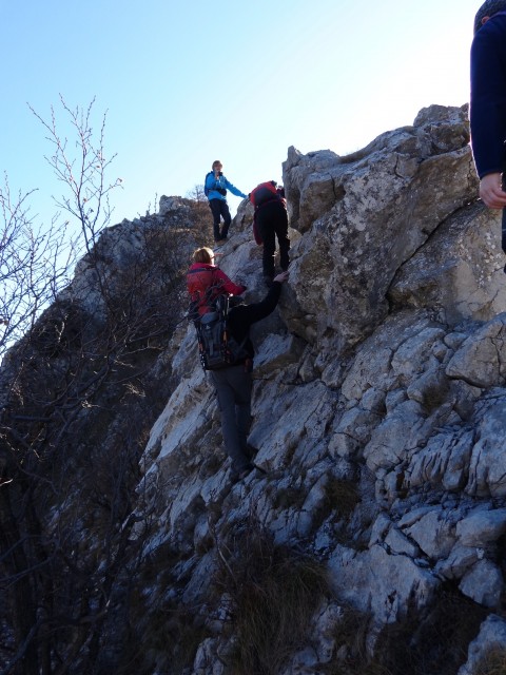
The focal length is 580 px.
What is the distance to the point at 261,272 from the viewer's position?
7.81 m

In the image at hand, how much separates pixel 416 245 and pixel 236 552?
10.7 feet

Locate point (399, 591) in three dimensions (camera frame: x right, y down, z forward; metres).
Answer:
(0.85, 1.48, 3.38)

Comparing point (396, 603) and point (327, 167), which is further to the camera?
point (327, 167)

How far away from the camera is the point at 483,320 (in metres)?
4.88

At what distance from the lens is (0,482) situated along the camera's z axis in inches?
187

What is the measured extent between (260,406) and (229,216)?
787 cm

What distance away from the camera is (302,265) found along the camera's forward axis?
6.20m

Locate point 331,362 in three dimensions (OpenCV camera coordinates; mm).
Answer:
(798, 252, 5875)

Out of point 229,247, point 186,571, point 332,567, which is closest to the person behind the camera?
point 332,567

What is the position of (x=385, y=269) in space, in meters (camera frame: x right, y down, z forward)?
(1.27, -0.65, 5.57)

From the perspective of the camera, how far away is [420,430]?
422cm

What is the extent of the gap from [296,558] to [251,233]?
28.4 ft

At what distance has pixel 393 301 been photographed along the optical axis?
5.51m

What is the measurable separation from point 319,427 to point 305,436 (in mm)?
208

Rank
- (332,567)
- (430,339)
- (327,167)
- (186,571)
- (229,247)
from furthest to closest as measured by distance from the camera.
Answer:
(229,247) → (327,167) → (186,571) → (430,339) → (332,567)

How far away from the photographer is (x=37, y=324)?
4.75 m

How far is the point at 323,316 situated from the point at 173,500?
121 inches

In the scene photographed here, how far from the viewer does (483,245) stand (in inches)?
206

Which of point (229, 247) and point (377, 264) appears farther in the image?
point (229, 247)

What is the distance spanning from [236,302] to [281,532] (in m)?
2.93

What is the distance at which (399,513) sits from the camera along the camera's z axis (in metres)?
3.85

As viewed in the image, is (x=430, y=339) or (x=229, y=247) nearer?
(x=430, y=339)
